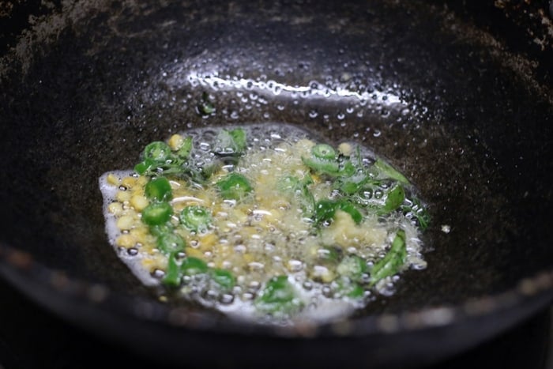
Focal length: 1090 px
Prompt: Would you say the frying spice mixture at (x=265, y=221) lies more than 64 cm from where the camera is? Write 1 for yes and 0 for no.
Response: 0

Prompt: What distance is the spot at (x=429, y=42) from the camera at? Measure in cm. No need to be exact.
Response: approx. 41 cm

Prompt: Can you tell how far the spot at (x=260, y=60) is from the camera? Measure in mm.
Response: approx. 422 mm

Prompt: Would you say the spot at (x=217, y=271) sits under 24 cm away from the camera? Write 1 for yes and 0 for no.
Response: 0

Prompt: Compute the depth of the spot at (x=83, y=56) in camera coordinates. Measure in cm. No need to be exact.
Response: approx. 39 cm

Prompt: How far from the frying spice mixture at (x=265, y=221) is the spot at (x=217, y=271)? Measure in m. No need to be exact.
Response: approx. 0.03 m

